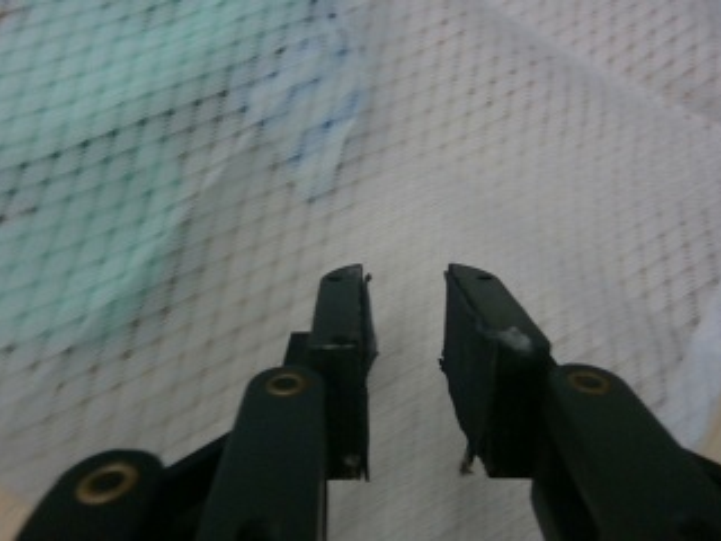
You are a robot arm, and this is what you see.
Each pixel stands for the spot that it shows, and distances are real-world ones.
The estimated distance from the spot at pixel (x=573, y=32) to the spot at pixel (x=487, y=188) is 7.4 centimetres.
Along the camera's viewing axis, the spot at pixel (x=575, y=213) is 15.0 centimetres out.
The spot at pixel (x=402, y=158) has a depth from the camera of 15.4 centimetres.
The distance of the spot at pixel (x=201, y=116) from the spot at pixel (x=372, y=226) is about 6.3 centimetres.
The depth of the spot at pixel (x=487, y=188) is 15.2 centimetres.
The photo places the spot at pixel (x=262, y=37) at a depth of 15.1 centimetres.
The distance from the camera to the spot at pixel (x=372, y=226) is 14.6 centimetres.
